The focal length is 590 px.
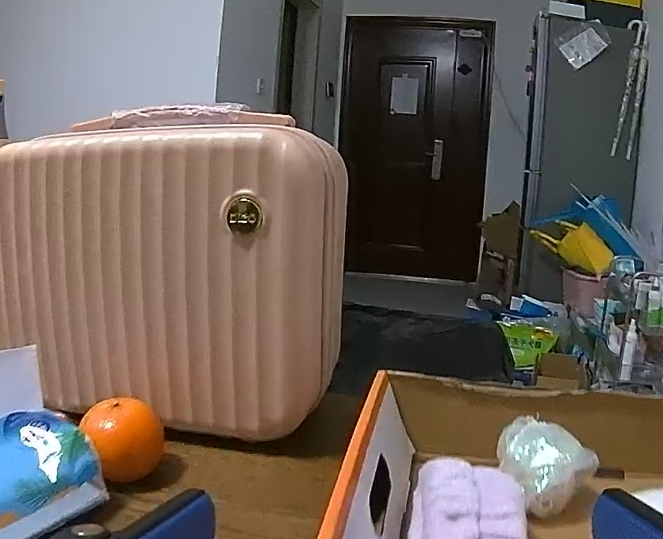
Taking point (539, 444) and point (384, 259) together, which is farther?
point (384, 259)

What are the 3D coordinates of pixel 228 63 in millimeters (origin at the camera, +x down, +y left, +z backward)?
(-983, 507, -2696)

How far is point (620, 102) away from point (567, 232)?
2.482 ft

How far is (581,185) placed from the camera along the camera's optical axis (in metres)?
2.733

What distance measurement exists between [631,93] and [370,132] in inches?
94.55

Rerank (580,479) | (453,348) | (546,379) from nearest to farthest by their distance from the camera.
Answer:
1. (580,479)
2. (453,348)
3. (546,379)

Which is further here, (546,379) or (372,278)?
(372,278)

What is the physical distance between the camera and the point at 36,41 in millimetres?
2771

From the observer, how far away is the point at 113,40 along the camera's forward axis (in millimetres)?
2672

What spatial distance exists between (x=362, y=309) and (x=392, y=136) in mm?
3570

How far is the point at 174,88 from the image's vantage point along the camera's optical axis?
2.652 metres

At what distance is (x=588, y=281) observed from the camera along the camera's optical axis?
7.706ft

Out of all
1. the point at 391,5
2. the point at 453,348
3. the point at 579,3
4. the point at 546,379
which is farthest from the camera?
the point at 391,5

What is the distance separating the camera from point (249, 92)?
303.0cm

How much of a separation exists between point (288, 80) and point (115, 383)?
3687mm

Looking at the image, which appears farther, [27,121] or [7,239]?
[27,121]

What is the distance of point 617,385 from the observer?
1849 millimetres

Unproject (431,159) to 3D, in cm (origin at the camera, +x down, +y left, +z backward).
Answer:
(-88.2, -77.5, -461.5)

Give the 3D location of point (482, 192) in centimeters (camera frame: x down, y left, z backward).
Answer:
(-62.3, -117.4, -456.6)

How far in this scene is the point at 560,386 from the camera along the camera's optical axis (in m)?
1.911

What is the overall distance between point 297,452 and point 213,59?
2.481 meters

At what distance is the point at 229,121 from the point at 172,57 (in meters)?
2.423

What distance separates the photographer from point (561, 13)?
261.5 cm
